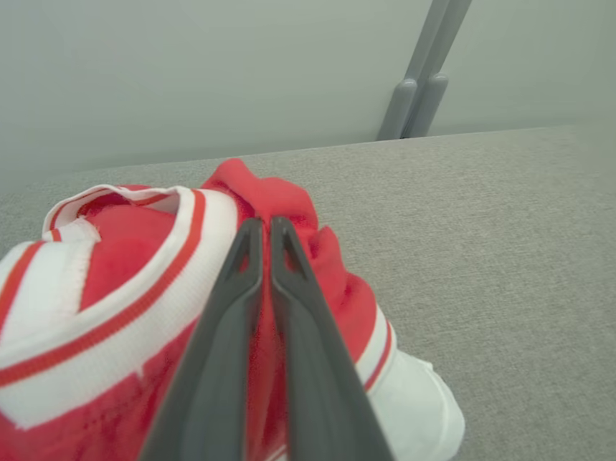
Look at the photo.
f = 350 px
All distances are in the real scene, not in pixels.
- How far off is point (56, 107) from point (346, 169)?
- Approximately 48.2 cm
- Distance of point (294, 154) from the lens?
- Approximately 33.8 cm
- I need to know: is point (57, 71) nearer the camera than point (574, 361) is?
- No
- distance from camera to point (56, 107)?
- Approximately 48.7 cm
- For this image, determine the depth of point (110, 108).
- Approximately 51.6 cm
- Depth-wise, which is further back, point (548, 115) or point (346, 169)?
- Point (548, 115)
